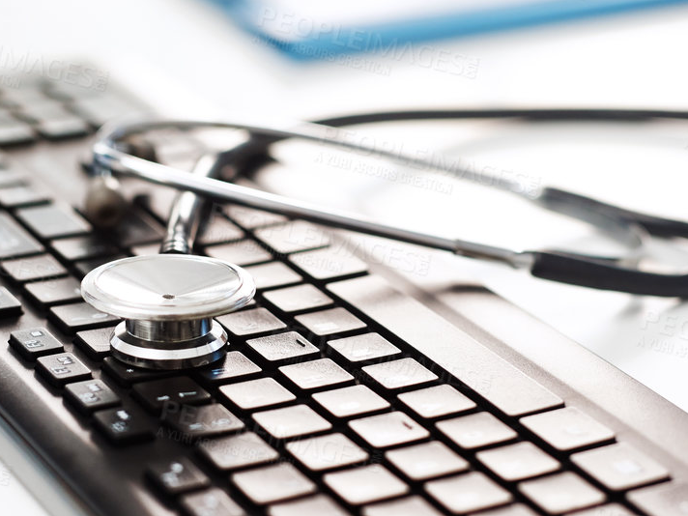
The keyboard lies at roughly 557 mm from the camera.
As far as I can tell, the stethoscope chest piece is 585 mm from the camera.
From the lens, the black keyboard key at pixel 445,347 is about 606 mm away.
Subtracting the depth of the point at 11,341 from that of the point at 438,125 gives 252 mm.
